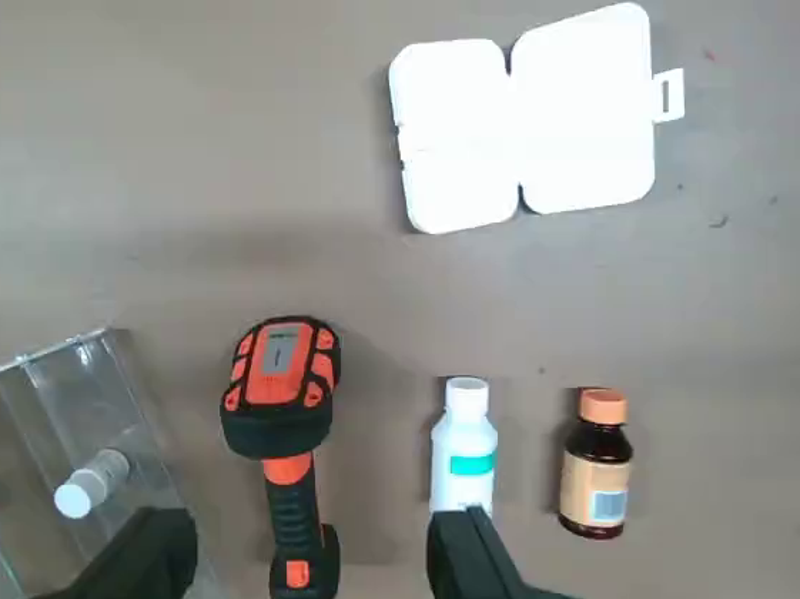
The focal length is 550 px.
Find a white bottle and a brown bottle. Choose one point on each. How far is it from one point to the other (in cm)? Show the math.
White bottle: pixel (465, 438), depth ≈ 37.4 cm
Brown bottle: pixel (598, 449), depth ≈ 37.1 cm
Gap across the image ≈ 9.0 cm
Depth gap = 37.4 - 37.1 = 0.3 cm
Distance = √(gap across the image² + depth gap²) = √(9.0² + 0.3²) = 9.0 cm
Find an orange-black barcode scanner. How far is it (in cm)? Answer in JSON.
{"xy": [275, 405], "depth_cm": 31.8}
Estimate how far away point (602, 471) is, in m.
0.369
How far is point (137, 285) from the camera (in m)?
0.405
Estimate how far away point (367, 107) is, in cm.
36.0
